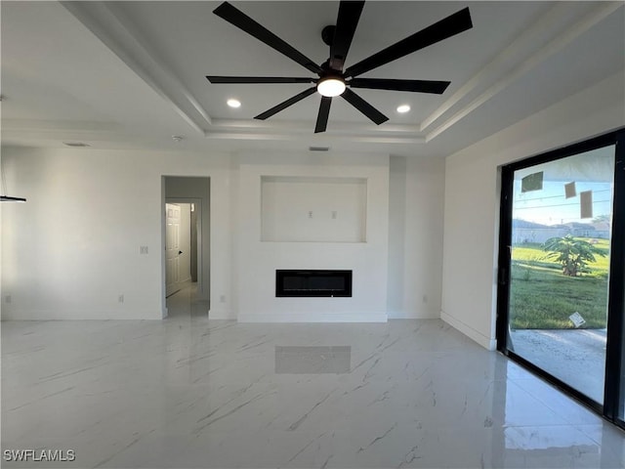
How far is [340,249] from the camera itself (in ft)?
15.3

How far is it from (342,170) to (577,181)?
9.10 ft

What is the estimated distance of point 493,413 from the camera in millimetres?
2375

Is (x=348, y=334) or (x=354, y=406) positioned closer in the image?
(x=354, y=406)

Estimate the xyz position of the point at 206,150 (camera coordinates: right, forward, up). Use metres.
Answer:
(-1.65, 4.61, 1.30)

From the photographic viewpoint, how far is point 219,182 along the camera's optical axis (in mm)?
4695

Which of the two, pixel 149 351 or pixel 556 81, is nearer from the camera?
pixel 556 81

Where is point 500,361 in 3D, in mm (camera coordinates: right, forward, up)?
(2124, 3342, -1429)

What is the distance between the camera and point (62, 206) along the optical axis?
4570 millimetres

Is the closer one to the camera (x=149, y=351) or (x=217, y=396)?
(x=217, y=396)

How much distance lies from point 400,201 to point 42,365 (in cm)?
499

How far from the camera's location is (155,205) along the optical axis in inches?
185

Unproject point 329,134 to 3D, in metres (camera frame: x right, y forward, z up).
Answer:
(0.22, 3.86, 1.30)

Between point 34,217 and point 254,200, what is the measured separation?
3.37 m

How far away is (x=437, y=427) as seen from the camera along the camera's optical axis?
86.6 inches

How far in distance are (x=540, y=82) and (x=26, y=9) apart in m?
3.40

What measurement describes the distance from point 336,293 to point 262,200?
191 centimetres

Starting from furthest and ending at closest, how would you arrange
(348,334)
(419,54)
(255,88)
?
(348,334)
(255,88)
(419,54)

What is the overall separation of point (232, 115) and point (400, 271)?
343cm

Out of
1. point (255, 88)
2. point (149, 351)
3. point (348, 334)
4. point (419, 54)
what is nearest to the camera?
point (419, 54)

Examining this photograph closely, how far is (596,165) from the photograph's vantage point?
97.8 inches

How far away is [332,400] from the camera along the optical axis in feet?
8.30

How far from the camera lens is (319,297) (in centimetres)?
465
